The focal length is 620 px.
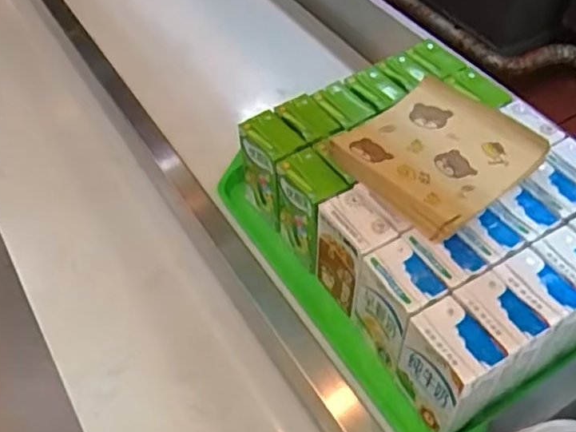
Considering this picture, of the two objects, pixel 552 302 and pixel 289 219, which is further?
pixel 289 219

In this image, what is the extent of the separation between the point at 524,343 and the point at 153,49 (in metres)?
0.836

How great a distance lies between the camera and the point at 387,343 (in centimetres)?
52.8

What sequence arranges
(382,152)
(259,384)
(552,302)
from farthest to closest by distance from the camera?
(259,384), (382,152), (552,302)

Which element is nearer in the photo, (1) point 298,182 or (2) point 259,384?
(1) point 298,182

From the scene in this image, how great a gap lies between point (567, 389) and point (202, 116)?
0.840 metres

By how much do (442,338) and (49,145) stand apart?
2.755 feet

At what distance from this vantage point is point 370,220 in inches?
20.68

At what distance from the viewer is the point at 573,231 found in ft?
1.708

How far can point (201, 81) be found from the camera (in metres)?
1.092

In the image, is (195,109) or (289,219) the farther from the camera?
(195,109)

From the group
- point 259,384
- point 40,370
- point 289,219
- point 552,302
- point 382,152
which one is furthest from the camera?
point 40,370

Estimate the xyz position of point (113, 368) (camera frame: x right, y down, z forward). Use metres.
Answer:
(-0.196, 0.172, 0.698)

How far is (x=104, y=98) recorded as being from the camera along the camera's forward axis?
2.873ft

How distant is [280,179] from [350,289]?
12.3 centimetres

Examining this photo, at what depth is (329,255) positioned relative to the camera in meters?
0.579

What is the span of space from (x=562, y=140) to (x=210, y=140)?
74.7 centimetres

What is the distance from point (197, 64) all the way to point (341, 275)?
24.19 inches

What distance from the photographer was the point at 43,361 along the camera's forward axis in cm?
178.9

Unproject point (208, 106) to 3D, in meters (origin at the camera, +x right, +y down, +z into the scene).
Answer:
(-0.144, -0.200, 1.135)

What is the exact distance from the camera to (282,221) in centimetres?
63.4

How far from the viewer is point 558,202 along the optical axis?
21.42 inches

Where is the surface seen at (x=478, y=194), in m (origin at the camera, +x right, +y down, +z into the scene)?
(0.164, -0.019, 0.528)
